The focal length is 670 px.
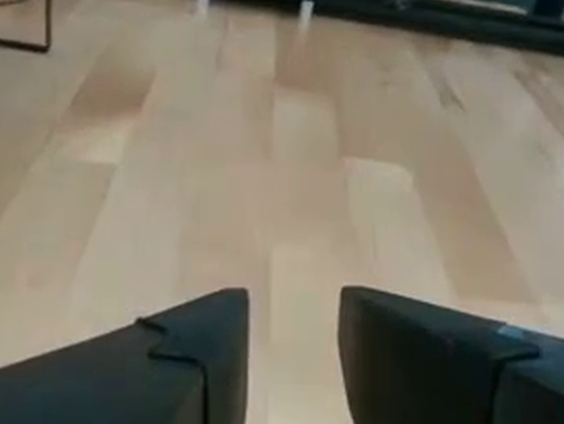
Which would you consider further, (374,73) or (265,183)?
(374,73)

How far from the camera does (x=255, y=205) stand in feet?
1.40

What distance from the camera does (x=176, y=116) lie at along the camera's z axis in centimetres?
51.6

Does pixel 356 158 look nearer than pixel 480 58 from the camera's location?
Yes

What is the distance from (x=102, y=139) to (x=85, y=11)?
0.988 feet

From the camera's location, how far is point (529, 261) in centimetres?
43.3

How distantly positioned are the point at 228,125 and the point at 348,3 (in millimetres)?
314

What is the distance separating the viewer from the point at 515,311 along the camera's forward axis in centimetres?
38.1

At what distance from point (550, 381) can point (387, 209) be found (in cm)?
40.4

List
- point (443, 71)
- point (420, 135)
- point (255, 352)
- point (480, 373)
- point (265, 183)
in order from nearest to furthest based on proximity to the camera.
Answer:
point (480, 373), point (255, 352), point (265, 183), point (420, 135), point (443, 71)

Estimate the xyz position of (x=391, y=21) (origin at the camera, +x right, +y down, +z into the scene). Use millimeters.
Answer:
(123, -217, 772)

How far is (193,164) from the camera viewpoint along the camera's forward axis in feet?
1.50

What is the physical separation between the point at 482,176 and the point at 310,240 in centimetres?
18.8

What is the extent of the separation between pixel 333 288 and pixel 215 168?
0.448 ft

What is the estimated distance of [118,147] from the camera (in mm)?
453

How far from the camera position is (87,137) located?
45.6cm

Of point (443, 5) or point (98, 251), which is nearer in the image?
point (98, 251)

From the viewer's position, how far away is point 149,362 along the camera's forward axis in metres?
0.06

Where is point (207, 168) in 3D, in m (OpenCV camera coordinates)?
(-0.052, -0.030, 0.455)

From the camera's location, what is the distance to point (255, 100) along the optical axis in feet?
1.88

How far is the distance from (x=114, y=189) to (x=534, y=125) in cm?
41.0

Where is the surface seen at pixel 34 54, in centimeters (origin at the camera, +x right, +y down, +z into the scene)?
(-21.7, -13.7, 56.8)

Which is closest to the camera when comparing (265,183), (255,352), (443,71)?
(255,352)
